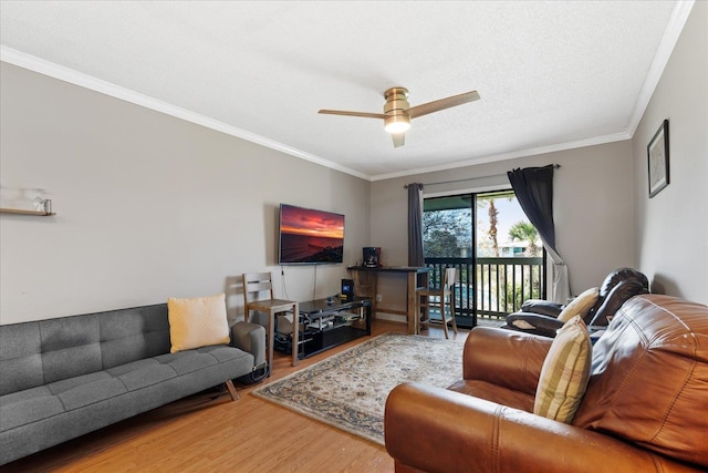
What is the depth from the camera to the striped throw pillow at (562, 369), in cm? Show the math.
Edge pixels: (579, 315), (548, 418)
Actual size across the line of sight ≈ 36.8 cm
Size in the image = √((579 − 548)² + (418 − 315)²) = 108 px
Focal length ≈ 320 px
Depth = focal length × actual size / size in the image = 320 × 36.8 / 108 = 109.0 cm
